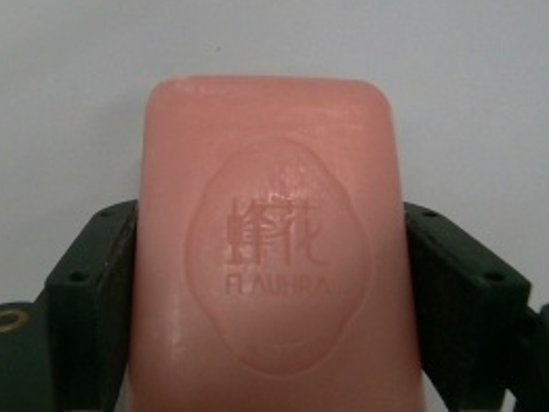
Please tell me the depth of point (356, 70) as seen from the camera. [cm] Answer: ~13.2 cm
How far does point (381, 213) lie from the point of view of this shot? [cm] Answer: ~7.9 cm
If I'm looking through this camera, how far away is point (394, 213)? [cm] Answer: ~8.1 cm
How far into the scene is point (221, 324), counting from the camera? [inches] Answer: ~2.7 in
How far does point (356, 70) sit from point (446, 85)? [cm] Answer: ~2.6 cm
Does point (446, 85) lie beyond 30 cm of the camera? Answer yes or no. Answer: no
